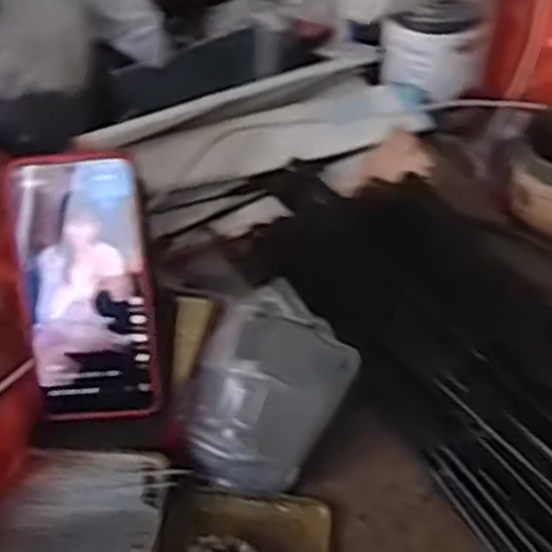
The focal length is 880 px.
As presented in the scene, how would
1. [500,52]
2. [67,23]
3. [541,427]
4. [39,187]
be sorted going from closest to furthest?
1. [39,187]
2. [541,427]
3. [67,23]
4. [500,52]

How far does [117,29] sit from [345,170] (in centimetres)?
22.8

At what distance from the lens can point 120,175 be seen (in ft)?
1.683

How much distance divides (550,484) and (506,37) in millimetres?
439

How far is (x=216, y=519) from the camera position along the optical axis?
548 millimetres

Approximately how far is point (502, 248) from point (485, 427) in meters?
0.151

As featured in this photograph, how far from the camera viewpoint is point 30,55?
2.231 ft

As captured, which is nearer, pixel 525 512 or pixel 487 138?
pixel 525 512

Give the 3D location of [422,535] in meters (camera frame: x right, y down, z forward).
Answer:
(0.089, 0.157, 0.547)

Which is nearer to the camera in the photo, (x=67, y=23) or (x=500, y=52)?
(x=67, y=23)

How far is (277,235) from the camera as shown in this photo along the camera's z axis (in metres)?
0.686

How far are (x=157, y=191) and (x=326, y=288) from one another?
5.78 inches

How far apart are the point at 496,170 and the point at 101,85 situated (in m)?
0.367

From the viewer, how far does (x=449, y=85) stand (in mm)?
803

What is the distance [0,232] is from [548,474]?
0.367 meters

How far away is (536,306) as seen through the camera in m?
0.622

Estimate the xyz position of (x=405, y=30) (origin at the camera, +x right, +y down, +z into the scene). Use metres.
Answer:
(0.116, -0.219, 0.777)

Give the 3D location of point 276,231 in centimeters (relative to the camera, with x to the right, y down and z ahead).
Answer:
(0.0, -3.6, 68.9)

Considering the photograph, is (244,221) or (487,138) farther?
(487,138)

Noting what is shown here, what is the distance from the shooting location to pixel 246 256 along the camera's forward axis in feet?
2.292

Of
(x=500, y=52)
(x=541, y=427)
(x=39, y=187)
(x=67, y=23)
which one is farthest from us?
(x=500, y=52)

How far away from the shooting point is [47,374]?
1.751 ft

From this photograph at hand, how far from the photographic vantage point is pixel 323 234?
0.680 m
